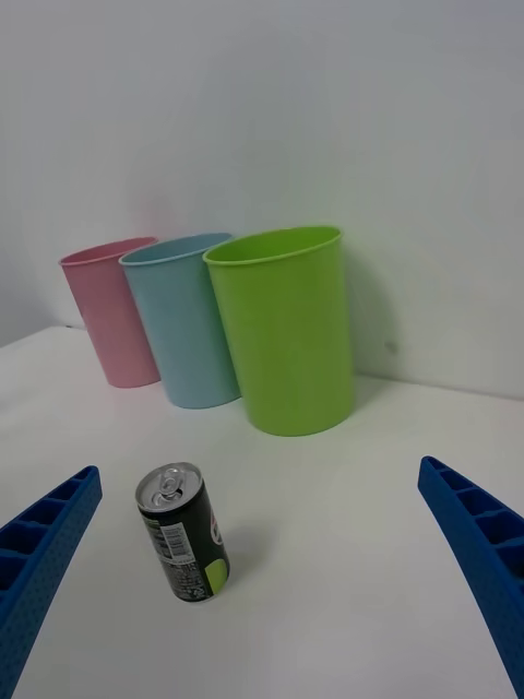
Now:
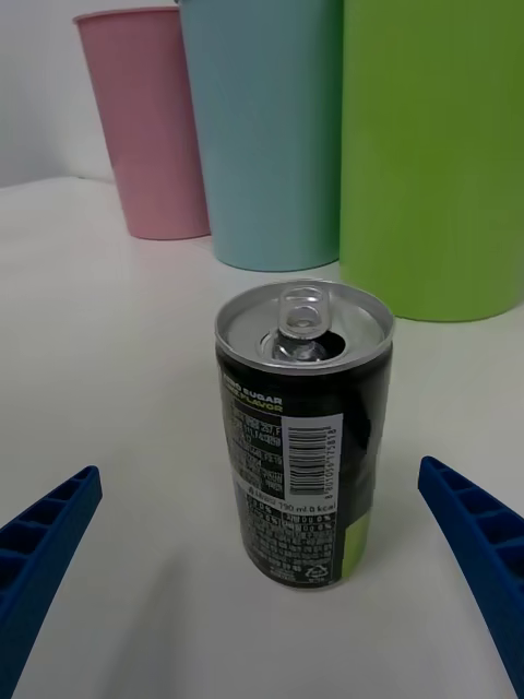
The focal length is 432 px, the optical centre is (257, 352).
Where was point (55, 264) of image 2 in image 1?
[57, 418]
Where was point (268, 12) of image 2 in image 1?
[169, 275]
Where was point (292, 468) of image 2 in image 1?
[170, 545]
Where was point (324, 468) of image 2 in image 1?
[183, 543]
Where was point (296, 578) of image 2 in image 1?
[191, 596]
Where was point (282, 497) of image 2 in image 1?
[171, 558]
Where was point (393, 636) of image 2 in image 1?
[233, 615]
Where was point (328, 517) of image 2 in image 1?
[192, 564]
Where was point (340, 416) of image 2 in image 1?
[180, 523]
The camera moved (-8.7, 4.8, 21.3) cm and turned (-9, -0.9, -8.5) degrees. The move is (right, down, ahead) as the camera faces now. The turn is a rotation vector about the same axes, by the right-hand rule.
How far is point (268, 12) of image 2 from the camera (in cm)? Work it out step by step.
In image 1: (169, 275)
Lens distortion: too large to triangulate
Depth by eye: about 30.0 cm
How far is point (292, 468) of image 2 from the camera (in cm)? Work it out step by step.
In image 1: (170, 545)
Lens distortion: small
With the camera's turn undone = (170, 545) rotated by (9, 0.9, 8.5) degrees = (160, 455)
Disparity in x = 160 - 292 = -132 px
Pixels from centre = 160 - 257 = -97 px
Depth = (focal length * move right - pixels from centre * move ahead) / disparity = (432 * (-8.7) - (-97) * 21.3) / (-132) = (-3758.4 - (-2066.1)) / (-132) = -1692.3 / (-132) = 12.8 cm
